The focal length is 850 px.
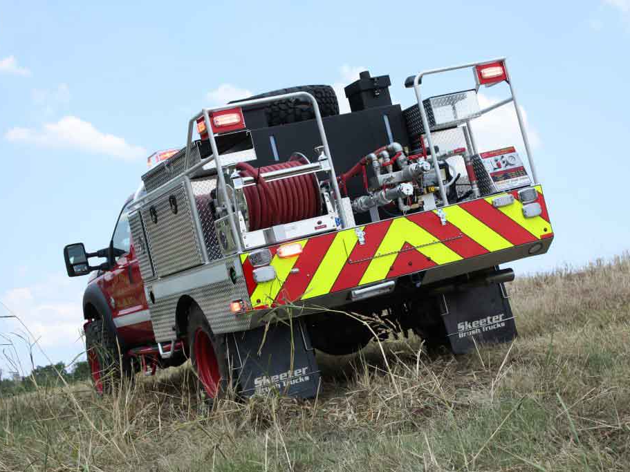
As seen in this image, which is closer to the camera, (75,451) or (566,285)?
(75,451)

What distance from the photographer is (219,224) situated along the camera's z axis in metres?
6.88

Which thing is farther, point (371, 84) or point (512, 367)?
point (371, 84)

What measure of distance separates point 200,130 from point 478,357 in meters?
3.13

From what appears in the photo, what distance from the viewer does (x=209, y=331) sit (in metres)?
7.24

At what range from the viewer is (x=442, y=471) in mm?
3867

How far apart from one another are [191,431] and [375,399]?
1458mm

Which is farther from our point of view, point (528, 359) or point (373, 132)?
point (373, 132)

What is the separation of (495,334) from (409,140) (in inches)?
80.9

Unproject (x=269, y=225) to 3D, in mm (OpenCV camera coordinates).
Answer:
(-365, -83, 6785)

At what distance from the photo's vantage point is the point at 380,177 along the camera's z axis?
714cm

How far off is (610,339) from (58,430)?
4313 millimetres

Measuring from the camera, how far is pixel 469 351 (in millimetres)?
7678

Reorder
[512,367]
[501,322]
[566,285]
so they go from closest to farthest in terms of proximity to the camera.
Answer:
[512,367], [501,322], [566,285]

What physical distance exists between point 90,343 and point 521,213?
5.88m

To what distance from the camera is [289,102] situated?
316 inches

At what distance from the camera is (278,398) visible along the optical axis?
6.40m

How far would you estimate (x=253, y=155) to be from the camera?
7.04 metres

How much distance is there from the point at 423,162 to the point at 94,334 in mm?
5630

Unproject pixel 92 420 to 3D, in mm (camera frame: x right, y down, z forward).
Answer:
(-1727, 1432, 6588)

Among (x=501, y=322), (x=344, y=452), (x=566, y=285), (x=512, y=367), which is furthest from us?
(x=566, y=285)

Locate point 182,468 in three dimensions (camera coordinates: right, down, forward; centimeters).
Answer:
(-79, 138, 502)

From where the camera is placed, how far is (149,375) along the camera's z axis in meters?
10.00
